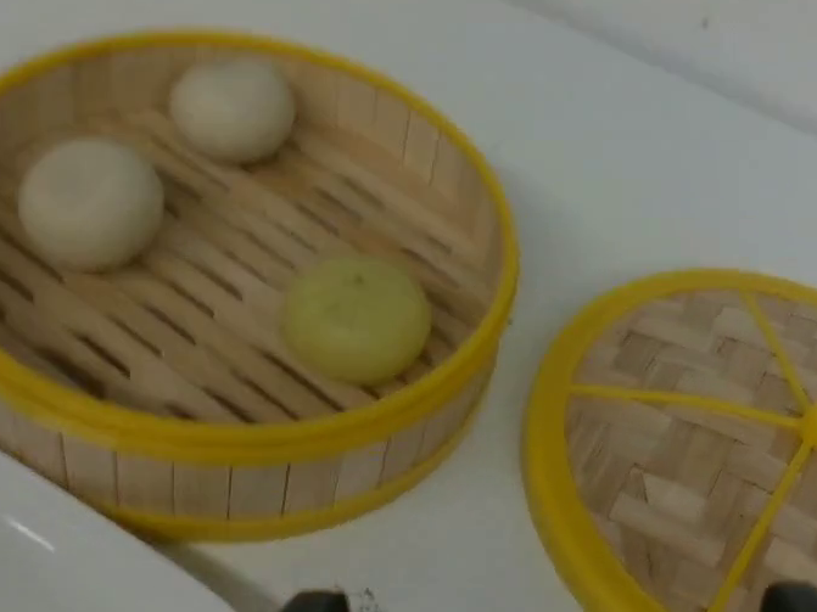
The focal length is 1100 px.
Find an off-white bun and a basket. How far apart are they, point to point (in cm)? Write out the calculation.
Off-white bun: at (93, 201), depth ~ 41.1 cm
Basket: at (126, 377), depth ~ 40.1 cm
Gap across the image ~ 6.7 cm
Depth gap = 41.1 - 40.1 = 1.0 cm
Total distance = sqrt(gap across the image**2 + depth gap**2) = sqrt(6.7**2 + 1.0**2) = 6.8 cm
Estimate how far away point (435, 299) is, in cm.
46.3
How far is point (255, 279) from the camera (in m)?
0.447
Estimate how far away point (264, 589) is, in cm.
39.4
